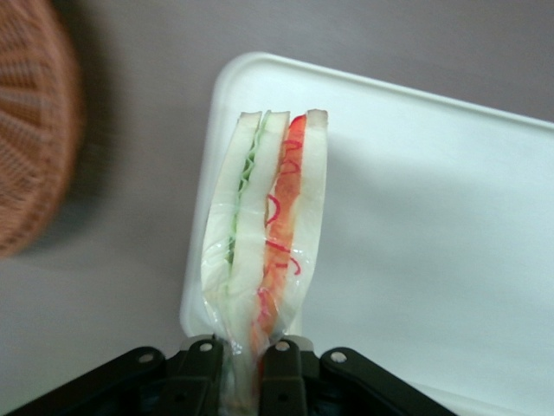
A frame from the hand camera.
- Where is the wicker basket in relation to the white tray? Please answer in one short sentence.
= The wicker basket is to the left of the white tray.
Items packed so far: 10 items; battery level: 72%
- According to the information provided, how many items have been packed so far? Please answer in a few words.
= 10 items
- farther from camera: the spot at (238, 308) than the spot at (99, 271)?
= no
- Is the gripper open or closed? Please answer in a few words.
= Closed on an object
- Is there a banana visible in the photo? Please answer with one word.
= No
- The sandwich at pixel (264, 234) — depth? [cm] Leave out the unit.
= 13.3
